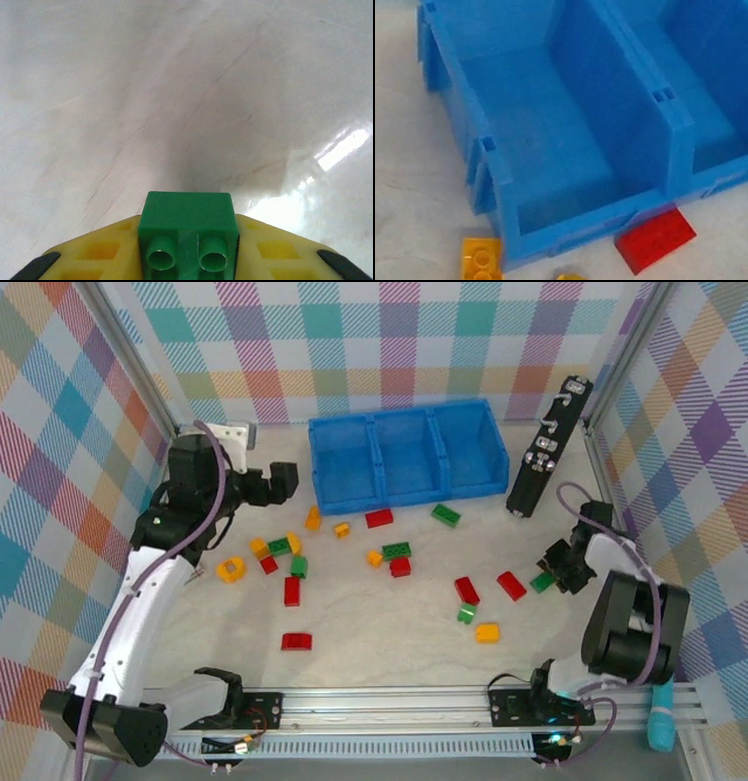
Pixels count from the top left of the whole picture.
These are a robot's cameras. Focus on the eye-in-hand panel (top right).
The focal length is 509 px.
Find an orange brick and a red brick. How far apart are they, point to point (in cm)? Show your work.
Orange brick: pixel (482, 279), depth: about 39.2 cm
Red brick: pixel (655, 240), depth: about 43.0 cm
Offset in the image plane: about 14.5 cm
Depth offset = 43.0 - 39.2 = 3.8 cm
Straight-line distance = sqrt(offset in the image plane^2 + depth offset^2) = sqrt(14.5^2 + 3.8^2) = 15.0 cm
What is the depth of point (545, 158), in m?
0.474
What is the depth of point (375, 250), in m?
0.403
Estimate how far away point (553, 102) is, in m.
0.512
